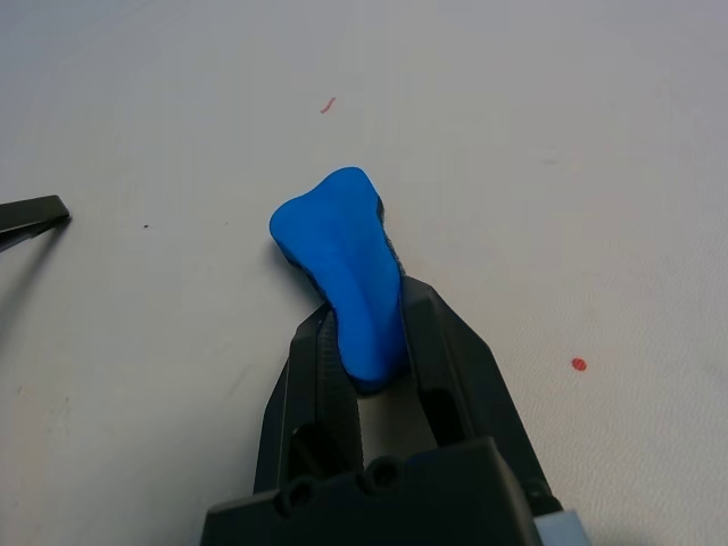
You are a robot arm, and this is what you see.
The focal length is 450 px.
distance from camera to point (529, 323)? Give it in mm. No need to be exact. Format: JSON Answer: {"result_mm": 122}
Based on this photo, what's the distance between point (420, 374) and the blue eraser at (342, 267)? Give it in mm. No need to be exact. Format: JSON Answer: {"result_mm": 48}
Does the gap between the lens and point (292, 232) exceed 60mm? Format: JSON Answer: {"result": true}
